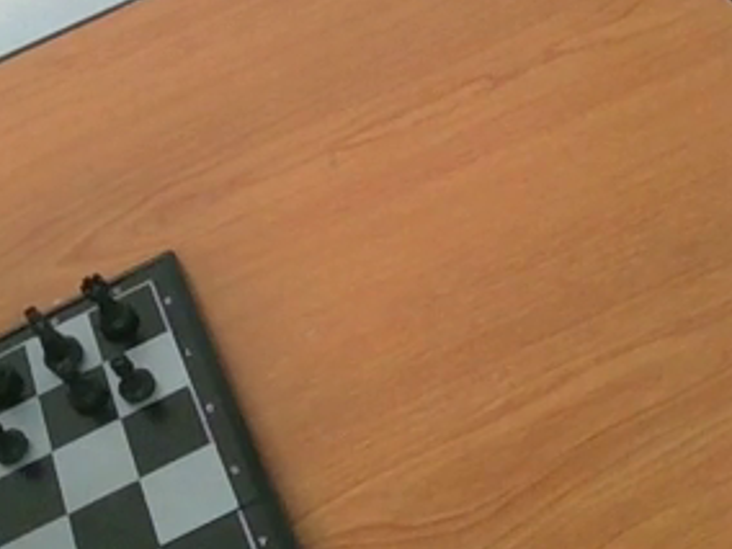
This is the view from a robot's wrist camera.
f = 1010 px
For the spot at pixel [217, 277] versus the spot at pixel [640, 362], closer to the camera is the spot at pixel [640, 362].
Between the spot at pixel [630, 119] and the spot at pixel [640, 362], the distance is 0.13 m.
The spot at pixel [106, 511] and the spot at pixel [586, 176] sit about 0.25 m from each other.
Relative to the camera, the spot at pixel [630, 119] sits at a depth of 0.47 m.
Looking at the spot at pixel [426, 163] and the spot at pixel [728, 289], what sits nearer the lens is the spot at pixel [728, 289].
